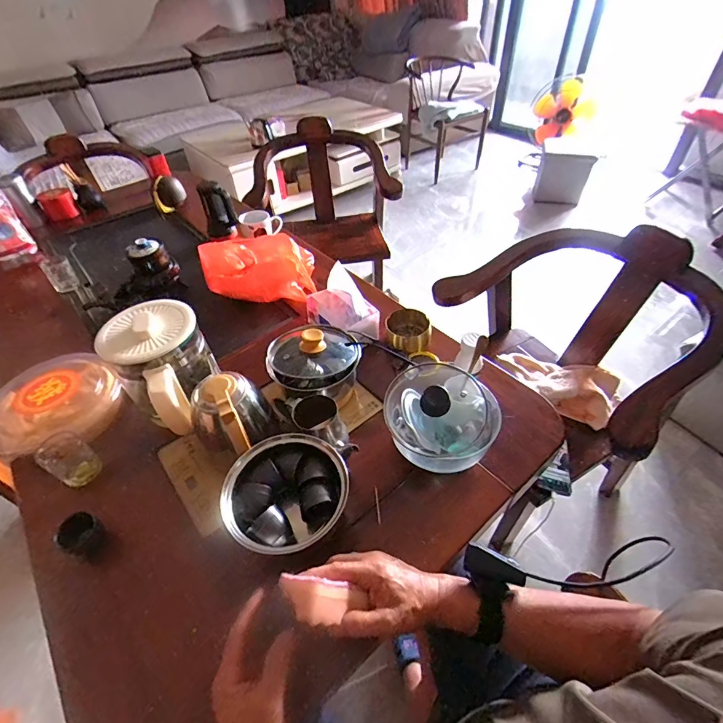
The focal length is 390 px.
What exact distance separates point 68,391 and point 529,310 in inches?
49.75

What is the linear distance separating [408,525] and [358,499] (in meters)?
0.09

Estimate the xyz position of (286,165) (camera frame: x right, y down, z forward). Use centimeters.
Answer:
(-42.7, -111.0, 223.5)

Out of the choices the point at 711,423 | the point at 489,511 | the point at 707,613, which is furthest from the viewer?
the point at 711,423

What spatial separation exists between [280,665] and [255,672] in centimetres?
2.5

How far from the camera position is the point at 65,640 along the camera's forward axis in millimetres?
488

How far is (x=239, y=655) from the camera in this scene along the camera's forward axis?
0.40 meters

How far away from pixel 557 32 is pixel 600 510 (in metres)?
2.04

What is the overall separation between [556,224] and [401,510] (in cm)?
199.5

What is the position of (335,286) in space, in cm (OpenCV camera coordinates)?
(-5.2, -15.4, 80.9)

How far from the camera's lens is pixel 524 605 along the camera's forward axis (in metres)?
0.45

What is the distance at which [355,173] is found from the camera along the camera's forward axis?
2.19 metres

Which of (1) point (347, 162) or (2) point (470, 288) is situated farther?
(1) point (347, 162)

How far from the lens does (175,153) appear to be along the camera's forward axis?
221.9 centimetres

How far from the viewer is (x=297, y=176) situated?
2232 mm

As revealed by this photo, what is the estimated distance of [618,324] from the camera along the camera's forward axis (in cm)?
102.2

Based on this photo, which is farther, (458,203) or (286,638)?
(458,203)

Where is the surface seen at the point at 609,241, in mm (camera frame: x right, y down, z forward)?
(576, -279, 917)

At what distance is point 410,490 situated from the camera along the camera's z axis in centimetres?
65.2

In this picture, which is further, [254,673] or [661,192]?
[661,192]

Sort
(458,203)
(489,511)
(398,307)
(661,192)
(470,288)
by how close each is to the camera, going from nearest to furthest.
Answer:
(489,511) → (398,307) → (470,288) → (661,192) → (458,203)

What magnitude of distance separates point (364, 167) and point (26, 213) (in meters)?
1.55

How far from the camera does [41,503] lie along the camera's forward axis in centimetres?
62.1
